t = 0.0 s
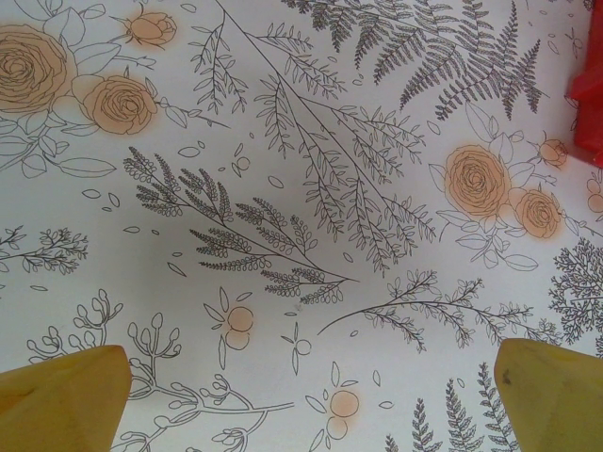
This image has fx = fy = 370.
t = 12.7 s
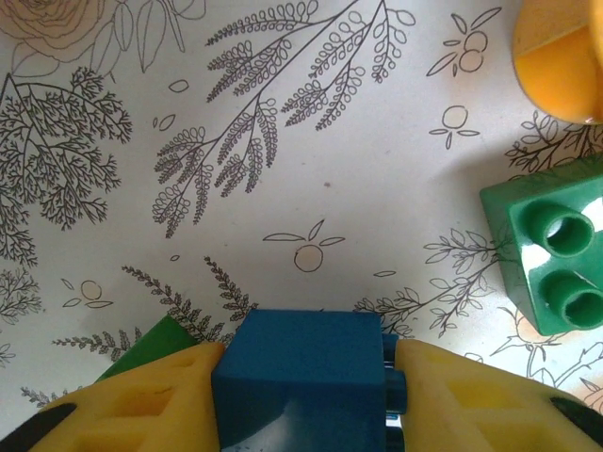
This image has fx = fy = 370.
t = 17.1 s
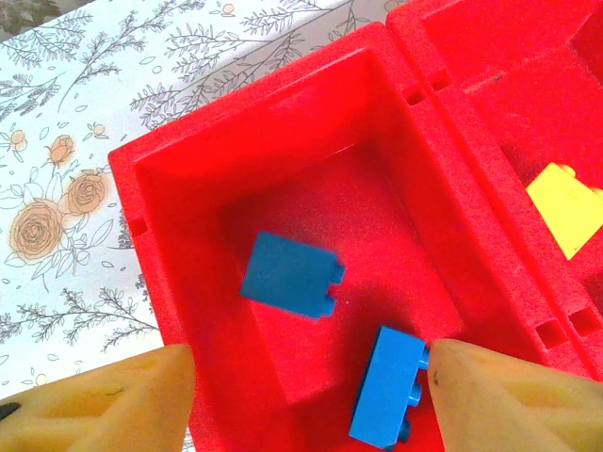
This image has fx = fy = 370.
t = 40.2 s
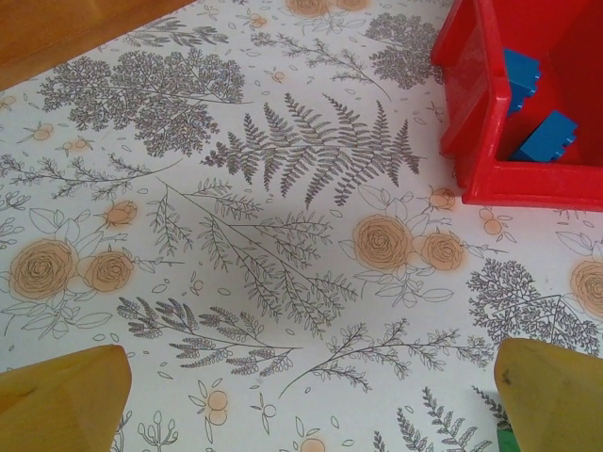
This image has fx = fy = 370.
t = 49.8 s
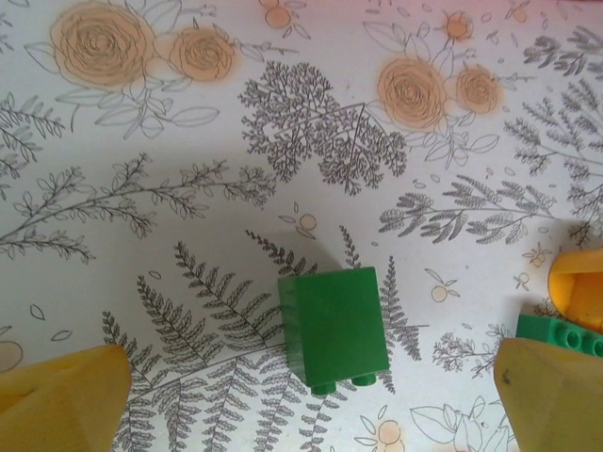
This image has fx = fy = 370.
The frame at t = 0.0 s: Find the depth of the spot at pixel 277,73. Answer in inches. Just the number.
6.9
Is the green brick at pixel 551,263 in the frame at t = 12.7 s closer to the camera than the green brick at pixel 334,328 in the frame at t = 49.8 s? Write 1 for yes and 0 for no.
1
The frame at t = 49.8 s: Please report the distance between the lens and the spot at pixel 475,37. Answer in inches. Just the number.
8.2
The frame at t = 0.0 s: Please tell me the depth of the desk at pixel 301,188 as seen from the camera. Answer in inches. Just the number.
6.7
